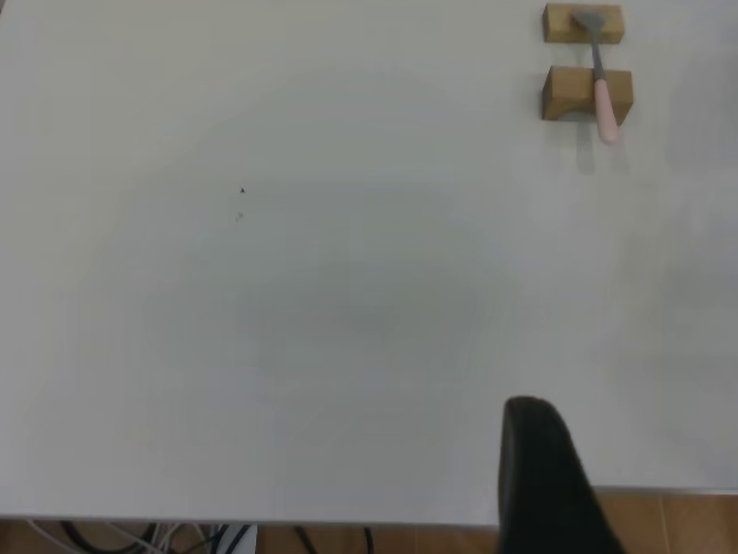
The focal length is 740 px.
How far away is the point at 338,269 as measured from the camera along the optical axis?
0.52m

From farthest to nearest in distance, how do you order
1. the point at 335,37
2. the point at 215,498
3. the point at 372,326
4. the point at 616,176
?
the point at 335,37 > the point at 616,176 > the point at 372,326 > the point at 215,498

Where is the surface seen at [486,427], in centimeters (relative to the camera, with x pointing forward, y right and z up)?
(46.2, 7.3, -9.3)

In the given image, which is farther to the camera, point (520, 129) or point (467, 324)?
point (520, 129)

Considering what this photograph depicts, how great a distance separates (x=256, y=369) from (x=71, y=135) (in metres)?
0.24

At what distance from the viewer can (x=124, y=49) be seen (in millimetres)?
610

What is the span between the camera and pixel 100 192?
0.55 m

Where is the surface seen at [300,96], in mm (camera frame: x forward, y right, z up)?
(588, -54, 142)

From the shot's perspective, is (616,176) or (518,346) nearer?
(518,346)

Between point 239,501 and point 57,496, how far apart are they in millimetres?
107

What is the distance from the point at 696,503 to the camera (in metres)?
1.25

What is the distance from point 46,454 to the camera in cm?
45.6

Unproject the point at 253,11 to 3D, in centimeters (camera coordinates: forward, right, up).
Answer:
(63.0, -9.7, 22.3)

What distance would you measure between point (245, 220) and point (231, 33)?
0.18 metres

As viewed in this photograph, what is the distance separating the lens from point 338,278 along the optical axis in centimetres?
51.2

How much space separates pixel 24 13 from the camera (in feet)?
2.06

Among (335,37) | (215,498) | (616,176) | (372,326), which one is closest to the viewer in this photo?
(215,498)

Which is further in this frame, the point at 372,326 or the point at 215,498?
the point at 372,326

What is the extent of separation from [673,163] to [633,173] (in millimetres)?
32

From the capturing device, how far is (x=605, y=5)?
0.61 m

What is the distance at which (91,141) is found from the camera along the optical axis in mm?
567

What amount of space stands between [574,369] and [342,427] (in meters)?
0.15

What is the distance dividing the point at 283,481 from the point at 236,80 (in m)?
0.32
